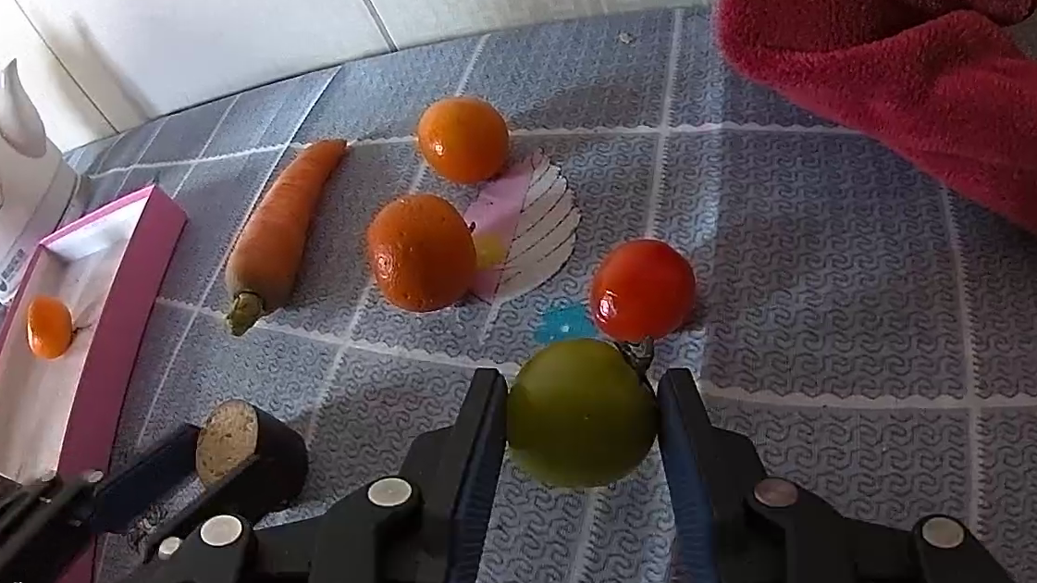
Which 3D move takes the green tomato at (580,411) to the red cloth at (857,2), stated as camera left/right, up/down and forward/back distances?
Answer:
9 cm to the right / 11 cm up / 4 cm forward
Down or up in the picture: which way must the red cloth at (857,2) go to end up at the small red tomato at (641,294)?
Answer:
down
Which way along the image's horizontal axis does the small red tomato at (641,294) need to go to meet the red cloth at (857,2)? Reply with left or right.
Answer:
right
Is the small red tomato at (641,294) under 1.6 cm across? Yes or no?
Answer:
no
